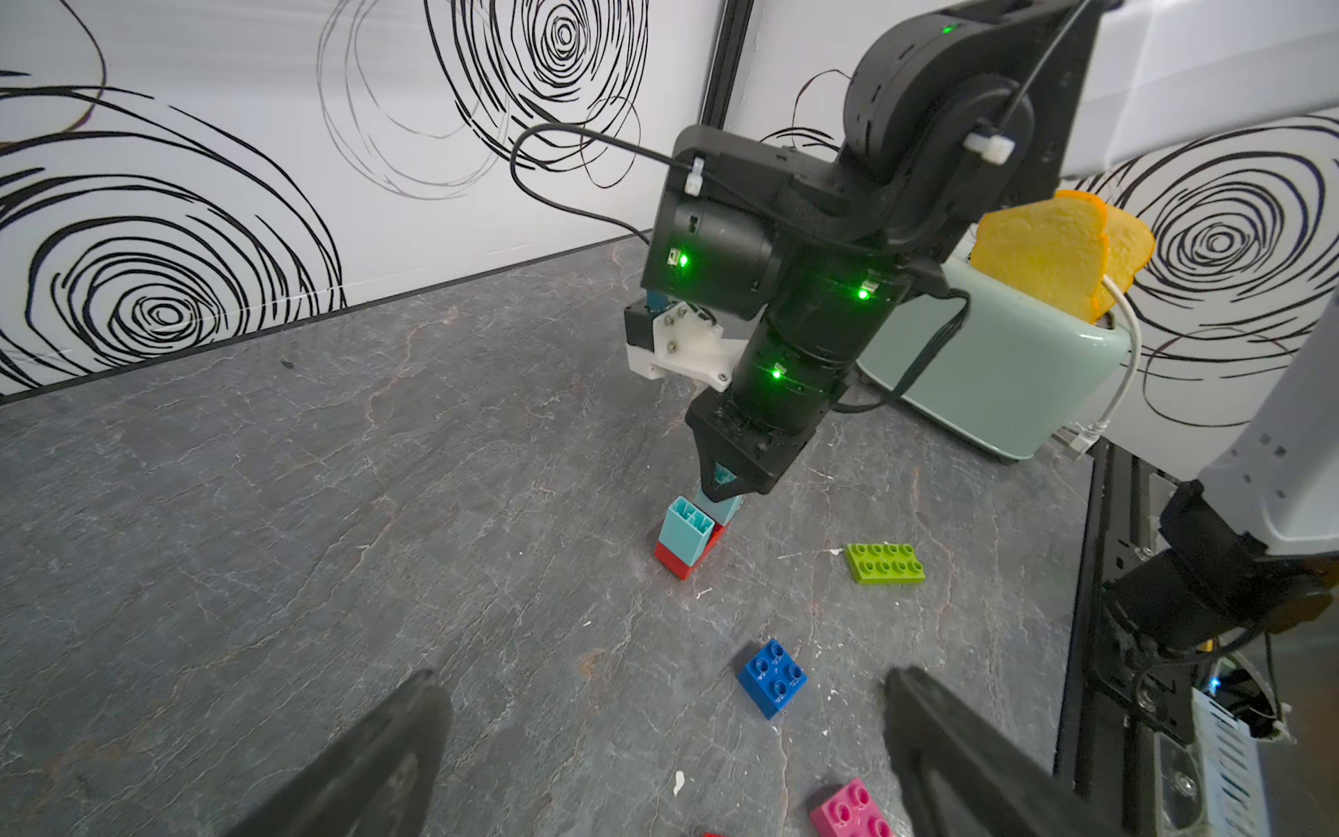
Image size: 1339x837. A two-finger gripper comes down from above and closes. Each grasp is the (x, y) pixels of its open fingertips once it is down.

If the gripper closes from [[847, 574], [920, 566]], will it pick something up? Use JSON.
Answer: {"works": true}

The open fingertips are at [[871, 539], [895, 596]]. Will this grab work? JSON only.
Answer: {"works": true}

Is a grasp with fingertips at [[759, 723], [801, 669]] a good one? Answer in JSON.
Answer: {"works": true}

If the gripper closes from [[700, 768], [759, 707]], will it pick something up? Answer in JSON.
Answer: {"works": false, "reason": "finger_hits_object"}

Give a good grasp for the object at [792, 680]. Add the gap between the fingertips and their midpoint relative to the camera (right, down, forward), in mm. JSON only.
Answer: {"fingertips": [[758, 735], [776, 633]], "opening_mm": 67, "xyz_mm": [70, 165, 320]}

